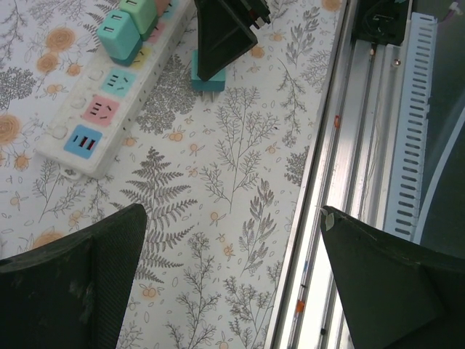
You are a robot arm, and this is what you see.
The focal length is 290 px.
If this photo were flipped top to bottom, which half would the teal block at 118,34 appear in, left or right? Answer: left
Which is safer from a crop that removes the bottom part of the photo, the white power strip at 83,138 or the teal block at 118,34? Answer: the teal block
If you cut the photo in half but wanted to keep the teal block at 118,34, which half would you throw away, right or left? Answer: right
